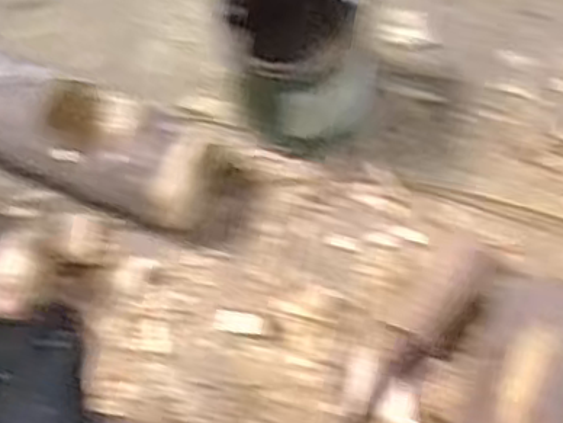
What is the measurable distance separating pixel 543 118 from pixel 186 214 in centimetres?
26.4

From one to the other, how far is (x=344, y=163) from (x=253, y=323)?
131mm

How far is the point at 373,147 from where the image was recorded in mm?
672

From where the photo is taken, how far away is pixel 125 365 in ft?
2.056

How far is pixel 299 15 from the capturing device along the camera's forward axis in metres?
0.616

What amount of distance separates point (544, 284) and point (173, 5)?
352 mm

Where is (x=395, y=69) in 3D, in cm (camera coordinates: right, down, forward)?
(8.3, -10.3, 69.6)

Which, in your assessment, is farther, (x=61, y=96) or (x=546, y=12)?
(x=546, y=12)

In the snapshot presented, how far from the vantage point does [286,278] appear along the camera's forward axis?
643 millimetres

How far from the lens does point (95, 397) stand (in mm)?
610

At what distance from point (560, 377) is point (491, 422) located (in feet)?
0.169

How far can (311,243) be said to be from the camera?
65.0 cm

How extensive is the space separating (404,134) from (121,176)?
0.659 feet

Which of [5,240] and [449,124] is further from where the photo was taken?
[449,124]

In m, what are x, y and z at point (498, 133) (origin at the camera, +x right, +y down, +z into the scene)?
(0.154, -0.056, 0.674)

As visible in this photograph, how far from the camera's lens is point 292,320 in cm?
63.3

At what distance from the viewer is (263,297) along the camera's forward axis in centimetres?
63.9

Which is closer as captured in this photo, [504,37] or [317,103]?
[317,103]

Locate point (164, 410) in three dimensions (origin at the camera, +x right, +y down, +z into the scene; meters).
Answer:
(-0.075, 0.129, 0.612)

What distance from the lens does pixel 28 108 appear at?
2.064 ft

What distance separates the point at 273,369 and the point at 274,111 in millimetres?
170
